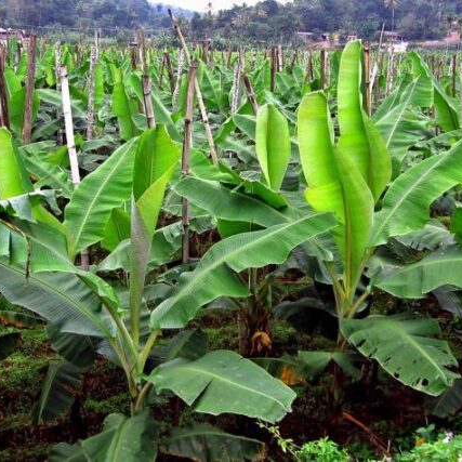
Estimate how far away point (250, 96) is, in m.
4.629
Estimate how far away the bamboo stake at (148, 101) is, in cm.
391.6
